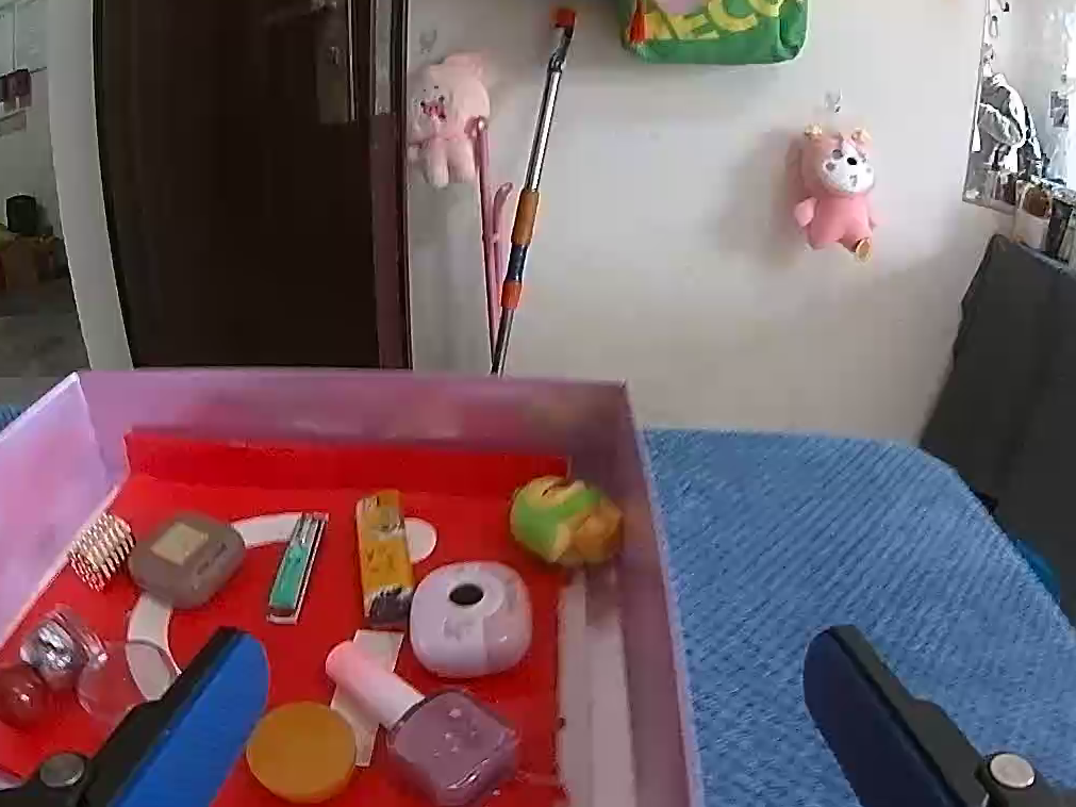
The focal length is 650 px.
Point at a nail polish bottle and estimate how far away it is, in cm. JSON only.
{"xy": [443, 729], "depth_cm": 19.7}
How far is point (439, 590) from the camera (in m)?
0.247
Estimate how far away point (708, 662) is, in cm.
25.0
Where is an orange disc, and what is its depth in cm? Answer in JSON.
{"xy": [301, 753], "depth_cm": 18.9}
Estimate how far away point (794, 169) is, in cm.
109.7
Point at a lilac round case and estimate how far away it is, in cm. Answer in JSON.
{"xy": [472, 620], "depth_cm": 23.2}
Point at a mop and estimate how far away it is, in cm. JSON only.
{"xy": [533, 176], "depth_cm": 105.7}
